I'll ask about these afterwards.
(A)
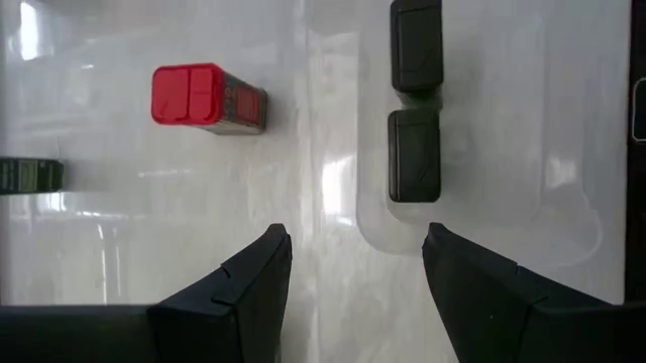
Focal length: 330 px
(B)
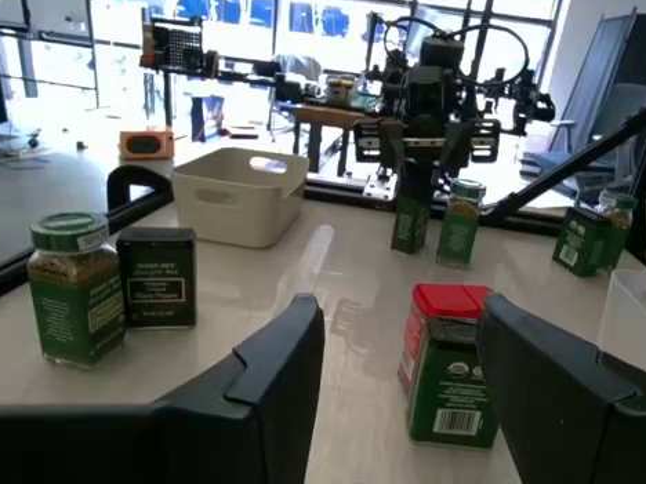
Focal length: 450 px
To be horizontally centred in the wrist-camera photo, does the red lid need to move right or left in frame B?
left
